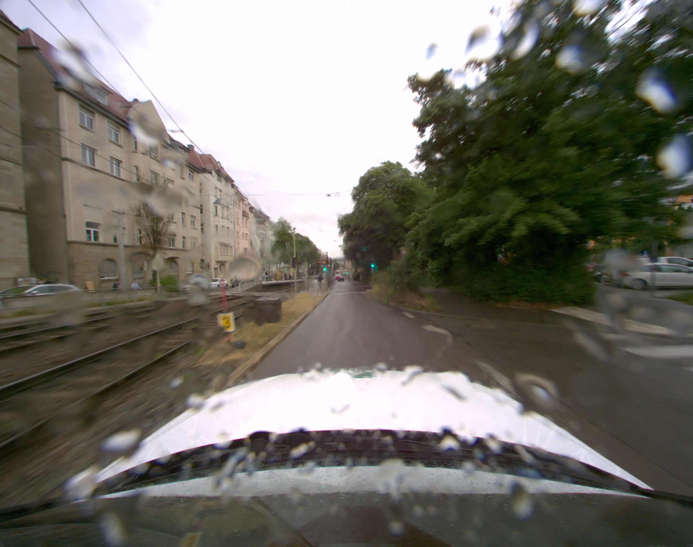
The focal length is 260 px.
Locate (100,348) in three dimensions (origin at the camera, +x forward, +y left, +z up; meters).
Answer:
(6.42, 6.20, -1.88)

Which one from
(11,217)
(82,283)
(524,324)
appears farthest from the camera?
(82,283)

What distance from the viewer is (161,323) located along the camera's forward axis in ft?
33.0

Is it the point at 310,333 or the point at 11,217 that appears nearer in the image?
the point at 310,333

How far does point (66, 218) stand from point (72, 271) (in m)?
4.36

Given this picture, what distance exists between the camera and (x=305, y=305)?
1369cm

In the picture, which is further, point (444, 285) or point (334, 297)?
point (334, 297)

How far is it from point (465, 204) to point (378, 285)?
1429cm

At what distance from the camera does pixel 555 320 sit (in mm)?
7050

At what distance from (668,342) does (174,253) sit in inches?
1562

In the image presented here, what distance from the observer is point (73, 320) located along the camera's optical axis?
32.0 ft

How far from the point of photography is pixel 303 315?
10435mm

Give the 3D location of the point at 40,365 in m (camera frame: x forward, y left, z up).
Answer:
(5.09, 6.10, -1.81)

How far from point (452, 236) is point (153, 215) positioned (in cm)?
2750

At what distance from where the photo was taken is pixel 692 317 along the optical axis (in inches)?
259

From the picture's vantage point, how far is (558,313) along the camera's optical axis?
24.8 ft

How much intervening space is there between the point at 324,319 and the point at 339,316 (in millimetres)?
902

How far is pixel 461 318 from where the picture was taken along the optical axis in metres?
8.18

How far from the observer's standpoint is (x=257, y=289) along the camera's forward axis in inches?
1315

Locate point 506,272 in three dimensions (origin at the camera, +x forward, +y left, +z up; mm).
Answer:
(9104, -5448, -20)

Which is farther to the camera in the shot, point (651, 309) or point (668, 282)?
point (668, 282)

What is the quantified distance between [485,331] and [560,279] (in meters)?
3.96

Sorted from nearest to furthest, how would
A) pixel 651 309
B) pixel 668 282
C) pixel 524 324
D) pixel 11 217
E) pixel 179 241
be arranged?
1. pixel 524 324
2. pixel 651 309
3. pixel 668 282
4. pixel 11 217
5. pixel 179 241
